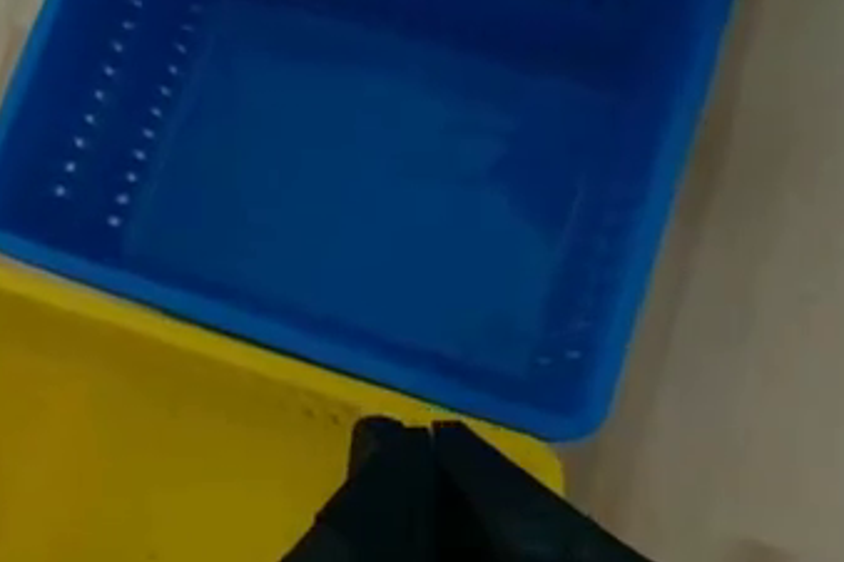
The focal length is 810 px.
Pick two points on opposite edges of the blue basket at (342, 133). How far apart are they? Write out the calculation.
Physical span ≈ 15.3 cm
Edge pixels: (44, 14), (668, 205)
Apparent span = sqrt((668 - 44)^2 + (205 - 14)^2) = 653 px
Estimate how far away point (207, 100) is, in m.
0.253
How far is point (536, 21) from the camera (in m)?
0.220
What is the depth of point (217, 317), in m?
0.177
